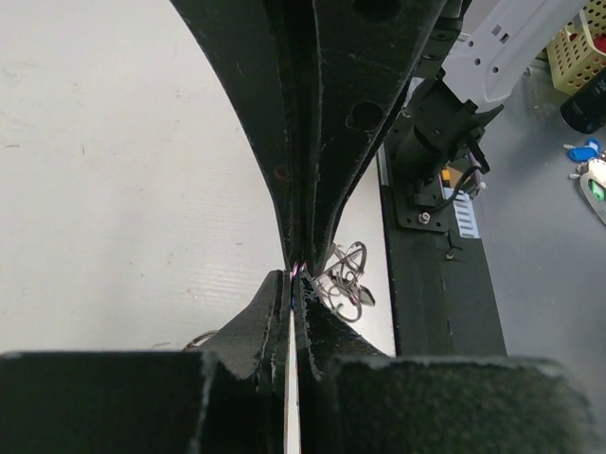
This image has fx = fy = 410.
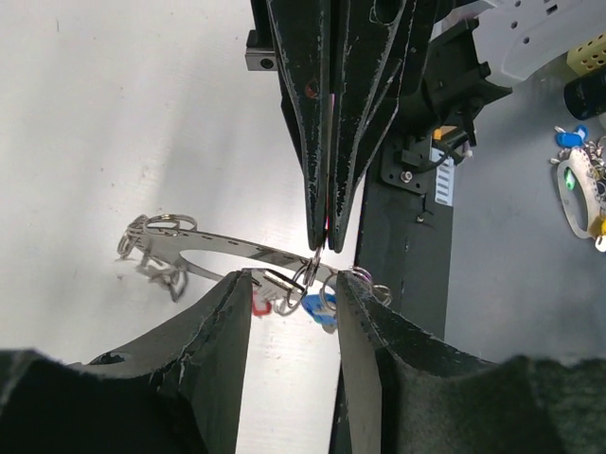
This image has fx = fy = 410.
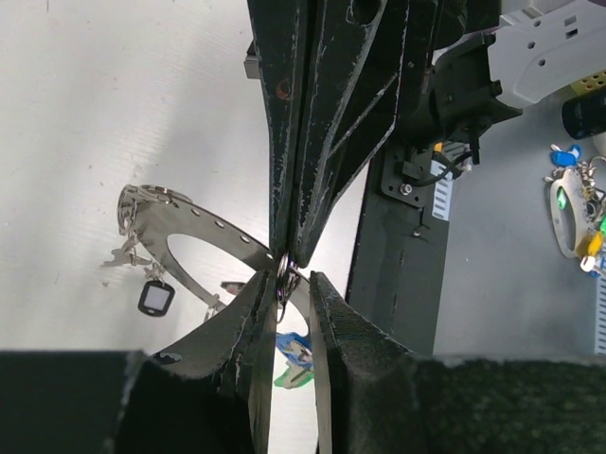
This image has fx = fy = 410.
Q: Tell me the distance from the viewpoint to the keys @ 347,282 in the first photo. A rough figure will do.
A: about 44 centimeters
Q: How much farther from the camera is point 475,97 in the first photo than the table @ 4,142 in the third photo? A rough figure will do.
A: 9 centimeters
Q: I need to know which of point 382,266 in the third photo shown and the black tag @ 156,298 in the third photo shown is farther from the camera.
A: point 382,266 in the third photo shown
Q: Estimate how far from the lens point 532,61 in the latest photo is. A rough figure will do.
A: about 36 centimeters
